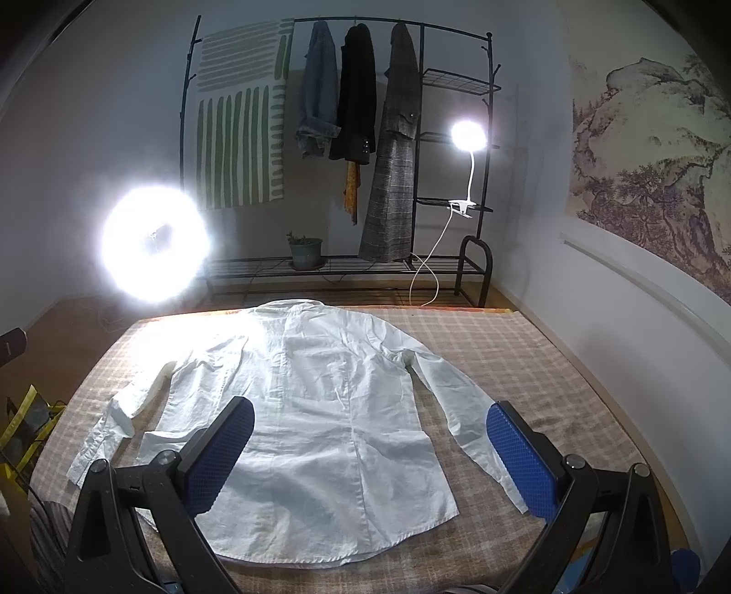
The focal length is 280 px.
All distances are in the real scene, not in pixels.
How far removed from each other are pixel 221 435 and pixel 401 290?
1568mm

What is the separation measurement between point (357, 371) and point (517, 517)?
0.36 meters

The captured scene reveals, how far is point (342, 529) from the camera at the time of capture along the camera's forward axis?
0.24m

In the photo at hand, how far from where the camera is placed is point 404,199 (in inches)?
39.92

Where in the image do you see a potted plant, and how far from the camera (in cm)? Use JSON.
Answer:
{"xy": [305, 249], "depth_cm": 116.5}

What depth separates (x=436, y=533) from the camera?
244mm

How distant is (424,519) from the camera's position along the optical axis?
0.26 metres

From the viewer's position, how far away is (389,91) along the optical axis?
2.436 ft

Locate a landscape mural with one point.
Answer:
(649,151)

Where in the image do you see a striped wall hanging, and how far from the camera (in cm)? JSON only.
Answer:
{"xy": [242, 119], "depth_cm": 85.8}

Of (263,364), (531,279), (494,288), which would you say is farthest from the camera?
(494,288)

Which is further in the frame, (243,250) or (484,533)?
(243,250)

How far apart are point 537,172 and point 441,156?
563 millimetres

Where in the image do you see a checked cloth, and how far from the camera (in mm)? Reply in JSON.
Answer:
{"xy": [526, 366], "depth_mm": 531}

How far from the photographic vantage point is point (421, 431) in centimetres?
38.1

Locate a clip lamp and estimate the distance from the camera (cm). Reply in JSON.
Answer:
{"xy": [467, 136], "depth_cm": 83.0}

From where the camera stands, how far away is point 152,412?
0.37 m

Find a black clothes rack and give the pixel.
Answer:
(487,161)

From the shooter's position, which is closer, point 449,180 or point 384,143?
point 384,143

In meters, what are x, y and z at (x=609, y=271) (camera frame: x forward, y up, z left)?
(0.776, 0.167, -0.913)

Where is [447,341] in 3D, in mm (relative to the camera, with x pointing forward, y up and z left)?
(608, -58, -172)

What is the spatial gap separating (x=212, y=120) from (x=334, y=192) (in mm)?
756

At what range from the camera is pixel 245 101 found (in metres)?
0.82
